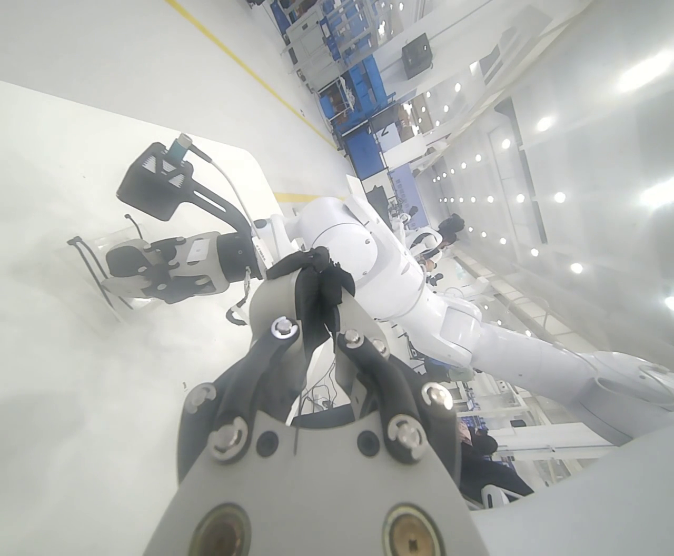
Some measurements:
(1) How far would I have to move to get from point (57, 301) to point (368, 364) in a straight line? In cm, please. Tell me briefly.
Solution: Looks like 31.8cm.
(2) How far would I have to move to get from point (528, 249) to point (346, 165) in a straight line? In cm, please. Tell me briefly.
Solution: Looks like 465.5cm.
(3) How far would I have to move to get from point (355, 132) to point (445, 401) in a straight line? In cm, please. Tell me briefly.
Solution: Looks like 632.3cm.
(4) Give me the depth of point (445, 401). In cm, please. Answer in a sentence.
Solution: I'd estimate 7.0cm.
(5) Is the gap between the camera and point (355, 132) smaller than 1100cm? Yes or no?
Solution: yes
